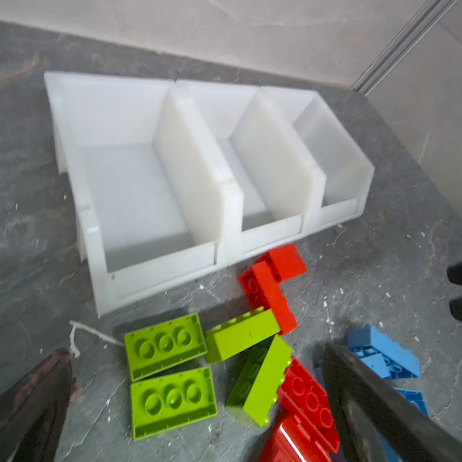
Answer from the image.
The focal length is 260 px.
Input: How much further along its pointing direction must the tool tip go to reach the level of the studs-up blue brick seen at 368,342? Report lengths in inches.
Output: 4.8 in.
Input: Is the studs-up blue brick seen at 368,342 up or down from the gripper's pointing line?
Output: Down.
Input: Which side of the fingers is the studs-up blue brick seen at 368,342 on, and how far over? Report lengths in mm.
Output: 177 mm right.
